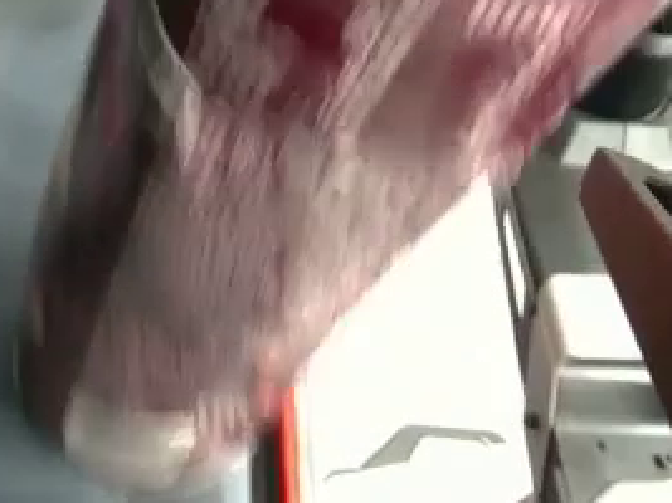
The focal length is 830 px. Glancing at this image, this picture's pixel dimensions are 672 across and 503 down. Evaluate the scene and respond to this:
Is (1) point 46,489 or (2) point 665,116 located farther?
(2) point 665,116

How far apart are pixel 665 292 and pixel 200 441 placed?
98 millimetres

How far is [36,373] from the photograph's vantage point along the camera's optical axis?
0.567ft

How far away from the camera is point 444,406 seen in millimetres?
1108

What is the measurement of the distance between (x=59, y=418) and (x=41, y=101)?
103 millimetres

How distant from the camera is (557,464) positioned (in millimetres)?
473

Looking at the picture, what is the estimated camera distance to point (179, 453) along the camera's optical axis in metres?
0.176

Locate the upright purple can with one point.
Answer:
(285, 119)

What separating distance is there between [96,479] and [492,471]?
0.958 metres

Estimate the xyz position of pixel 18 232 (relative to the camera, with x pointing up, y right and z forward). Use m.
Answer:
(0.005, -0.084, 0.210)

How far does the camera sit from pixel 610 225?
0.421ft

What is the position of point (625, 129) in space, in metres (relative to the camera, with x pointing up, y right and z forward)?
(0.077, 0.178, 0.552)

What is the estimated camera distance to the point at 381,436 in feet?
3.506

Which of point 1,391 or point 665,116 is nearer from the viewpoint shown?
point 1,391

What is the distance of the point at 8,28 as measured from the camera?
0.244 metres

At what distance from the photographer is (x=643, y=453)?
1.585 feet

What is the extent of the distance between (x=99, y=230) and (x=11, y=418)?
0.277 feet
